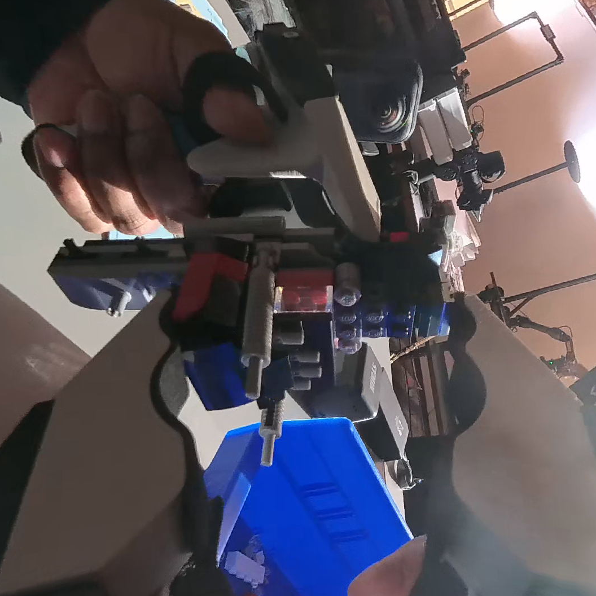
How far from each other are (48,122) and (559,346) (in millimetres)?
3913

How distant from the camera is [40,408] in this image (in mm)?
88

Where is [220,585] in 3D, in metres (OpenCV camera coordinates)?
(-0.010, 0.038, 0.057)

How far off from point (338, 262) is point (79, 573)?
104 millimetres

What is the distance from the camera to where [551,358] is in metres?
3.403

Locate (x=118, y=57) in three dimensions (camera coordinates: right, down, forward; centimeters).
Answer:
(-7.5, -10.0, 20.9)

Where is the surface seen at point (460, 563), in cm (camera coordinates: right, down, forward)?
(2.6, 4.2, 6.7)

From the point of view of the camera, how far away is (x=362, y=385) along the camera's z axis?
1.334ft

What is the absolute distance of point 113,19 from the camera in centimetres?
21.1

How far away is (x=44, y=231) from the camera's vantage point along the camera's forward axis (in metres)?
0.247

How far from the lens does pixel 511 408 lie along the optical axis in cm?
8.5

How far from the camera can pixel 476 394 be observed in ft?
0.301

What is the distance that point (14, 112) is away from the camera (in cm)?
25.8

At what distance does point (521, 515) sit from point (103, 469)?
0.067m

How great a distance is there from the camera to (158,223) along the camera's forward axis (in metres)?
0.219
